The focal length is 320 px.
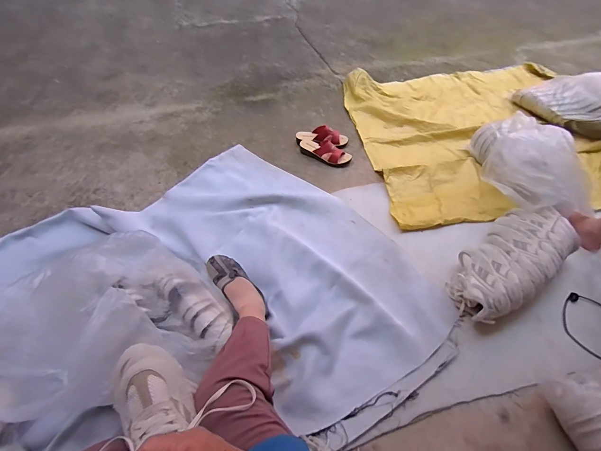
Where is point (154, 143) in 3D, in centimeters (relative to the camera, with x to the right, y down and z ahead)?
(-66.3, -37.1, 145.4)

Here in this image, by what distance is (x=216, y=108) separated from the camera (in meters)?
1.689

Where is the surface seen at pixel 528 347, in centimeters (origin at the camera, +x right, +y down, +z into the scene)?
(63.9, 34.4, 90.0)

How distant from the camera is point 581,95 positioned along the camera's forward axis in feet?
4.833

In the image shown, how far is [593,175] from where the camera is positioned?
4.437 ft

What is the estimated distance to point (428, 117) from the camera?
156.2 centimetres

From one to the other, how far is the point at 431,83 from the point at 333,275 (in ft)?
4.587

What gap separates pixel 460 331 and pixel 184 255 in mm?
861

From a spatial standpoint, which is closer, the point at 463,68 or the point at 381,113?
the point at 381,113

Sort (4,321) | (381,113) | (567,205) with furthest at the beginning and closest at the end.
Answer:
(381,113) → (567,205) → (4,321)

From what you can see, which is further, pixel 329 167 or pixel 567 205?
pixel 329 167

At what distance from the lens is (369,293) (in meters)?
0.967

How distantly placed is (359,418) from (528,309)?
1.952ft

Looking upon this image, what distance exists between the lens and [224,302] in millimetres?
861

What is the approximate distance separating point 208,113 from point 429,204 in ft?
3.864

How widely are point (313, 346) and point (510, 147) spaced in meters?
1.003

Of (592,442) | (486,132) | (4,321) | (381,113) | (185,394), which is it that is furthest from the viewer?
(381,113)

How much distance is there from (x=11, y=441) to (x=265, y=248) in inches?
29.17

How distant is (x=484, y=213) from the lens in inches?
45.52

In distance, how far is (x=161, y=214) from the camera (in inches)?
44.80

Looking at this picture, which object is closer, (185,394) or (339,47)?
(185,394)

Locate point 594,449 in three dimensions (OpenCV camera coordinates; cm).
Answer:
(63.5, 48.4, 69.2)

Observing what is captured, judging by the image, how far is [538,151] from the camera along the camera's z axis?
110.5 cm
